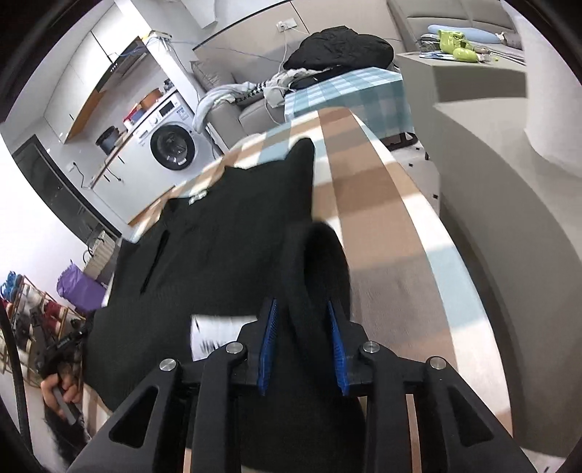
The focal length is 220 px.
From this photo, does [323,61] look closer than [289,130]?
No

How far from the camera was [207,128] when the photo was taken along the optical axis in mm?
1551

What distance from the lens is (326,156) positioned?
299mm

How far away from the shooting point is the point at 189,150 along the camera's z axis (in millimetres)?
1749

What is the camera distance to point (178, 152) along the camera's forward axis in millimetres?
1836

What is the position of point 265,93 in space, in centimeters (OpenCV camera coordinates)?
(-24.9, -108.4, 125.7)

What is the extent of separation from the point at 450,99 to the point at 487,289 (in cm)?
50.5

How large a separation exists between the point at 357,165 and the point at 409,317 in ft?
0.643

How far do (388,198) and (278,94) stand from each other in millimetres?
1438

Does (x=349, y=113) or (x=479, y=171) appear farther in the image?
(x=349, y=113)

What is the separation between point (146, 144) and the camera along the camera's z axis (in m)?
1.689

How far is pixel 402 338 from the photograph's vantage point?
0.128 metres

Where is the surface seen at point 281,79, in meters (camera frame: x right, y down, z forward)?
(-0.136, -1.139, 1.164)

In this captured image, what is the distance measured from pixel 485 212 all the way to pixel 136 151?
8.771 ft

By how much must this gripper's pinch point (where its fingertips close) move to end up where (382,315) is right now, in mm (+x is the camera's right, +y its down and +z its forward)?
(54, 8, 14)

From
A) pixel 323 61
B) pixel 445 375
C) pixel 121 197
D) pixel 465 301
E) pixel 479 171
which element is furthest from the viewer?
pixel 121 197

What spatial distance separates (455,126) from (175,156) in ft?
7.793

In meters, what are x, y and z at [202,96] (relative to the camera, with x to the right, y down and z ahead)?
(-0.862, -1.342, 1.475)

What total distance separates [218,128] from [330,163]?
1618 mm

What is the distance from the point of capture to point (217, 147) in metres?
1.825

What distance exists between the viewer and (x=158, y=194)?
2197 millimetres

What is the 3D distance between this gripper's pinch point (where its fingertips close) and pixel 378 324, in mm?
54

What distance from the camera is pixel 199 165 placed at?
6.405ft

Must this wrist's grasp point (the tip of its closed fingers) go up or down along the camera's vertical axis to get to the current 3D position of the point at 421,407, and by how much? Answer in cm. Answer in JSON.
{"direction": "down", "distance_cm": 1.9}

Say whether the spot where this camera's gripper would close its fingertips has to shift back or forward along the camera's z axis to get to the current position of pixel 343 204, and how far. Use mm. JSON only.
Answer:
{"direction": "forward", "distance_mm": 97}

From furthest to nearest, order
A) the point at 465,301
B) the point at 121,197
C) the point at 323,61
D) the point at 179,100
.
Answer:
the point at 121,197 > the point at 179,100 > the point at 323,61 > the point at 465,301

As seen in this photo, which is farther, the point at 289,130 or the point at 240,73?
the point at 240,73
